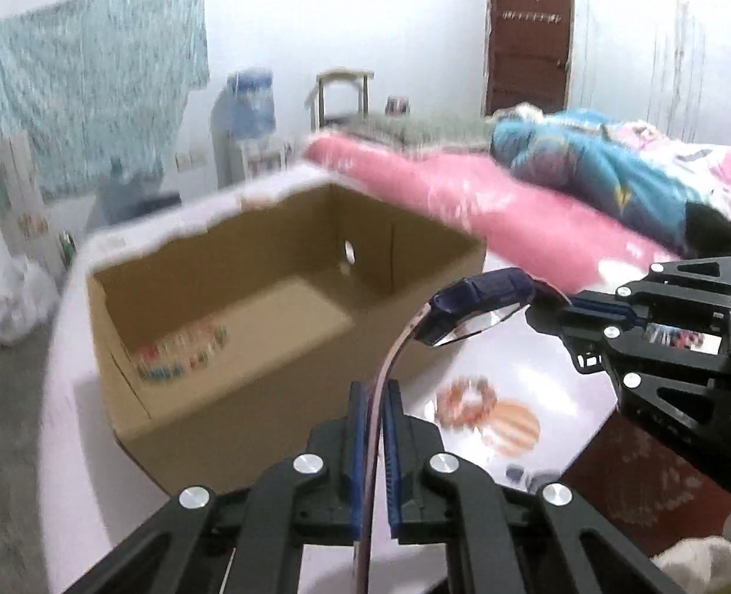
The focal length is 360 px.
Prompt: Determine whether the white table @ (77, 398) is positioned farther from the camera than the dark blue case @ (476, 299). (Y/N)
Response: Y.

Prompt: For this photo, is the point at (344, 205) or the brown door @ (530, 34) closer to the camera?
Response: point at (344, 205)

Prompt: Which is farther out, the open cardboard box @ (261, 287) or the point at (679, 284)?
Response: open cardboard box @ (261, 287)

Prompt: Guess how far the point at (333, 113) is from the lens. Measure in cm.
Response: 206.2

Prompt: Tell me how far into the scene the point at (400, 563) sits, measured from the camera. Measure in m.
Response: 0.184

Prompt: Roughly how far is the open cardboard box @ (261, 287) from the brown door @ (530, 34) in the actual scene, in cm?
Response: 285.8

